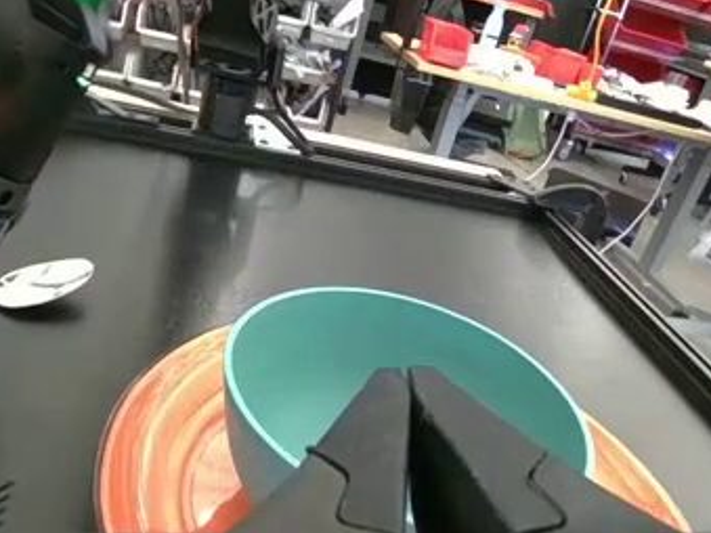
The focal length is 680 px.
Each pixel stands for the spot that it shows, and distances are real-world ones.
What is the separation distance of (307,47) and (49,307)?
197.6 cm

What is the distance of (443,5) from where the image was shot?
131.94 inches

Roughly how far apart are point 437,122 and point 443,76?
1.801 ft

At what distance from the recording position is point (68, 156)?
0.585 metres

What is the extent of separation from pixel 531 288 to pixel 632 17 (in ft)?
11.984

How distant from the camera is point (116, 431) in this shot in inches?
10.77

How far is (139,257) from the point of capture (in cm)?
46.7

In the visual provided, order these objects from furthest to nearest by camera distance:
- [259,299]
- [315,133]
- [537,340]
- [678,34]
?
[678,34]
[315,133]
[537,340]
[259,299]

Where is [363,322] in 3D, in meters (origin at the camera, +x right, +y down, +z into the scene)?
(0.004, 0.027, 0.329)

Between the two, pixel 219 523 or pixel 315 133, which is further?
pixel 315 133

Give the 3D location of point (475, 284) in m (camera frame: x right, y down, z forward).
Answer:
(0.101, 0.015, 0.579)

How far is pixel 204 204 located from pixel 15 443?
1.020ft

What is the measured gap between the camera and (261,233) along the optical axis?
1.815 ft

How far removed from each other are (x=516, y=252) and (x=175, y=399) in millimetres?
438

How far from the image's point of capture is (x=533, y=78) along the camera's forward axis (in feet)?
8.053

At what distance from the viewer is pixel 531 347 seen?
50.6 cm

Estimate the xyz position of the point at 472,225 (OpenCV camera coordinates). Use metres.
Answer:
(0.120, -0.042, 0.705)

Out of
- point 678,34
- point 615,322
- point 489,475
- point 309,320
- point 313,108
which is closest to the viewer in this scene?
point 489,475

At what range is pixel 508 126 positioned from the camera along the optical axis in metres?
3.579

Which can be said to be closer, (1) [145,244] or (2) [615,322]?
(1) [145,244]

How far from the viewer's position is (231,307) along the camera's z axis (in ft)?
1.449

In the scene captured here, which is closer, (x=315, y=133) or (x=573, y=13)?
(x=315, y=133)

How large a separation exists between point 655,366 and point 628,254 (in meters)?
2.826
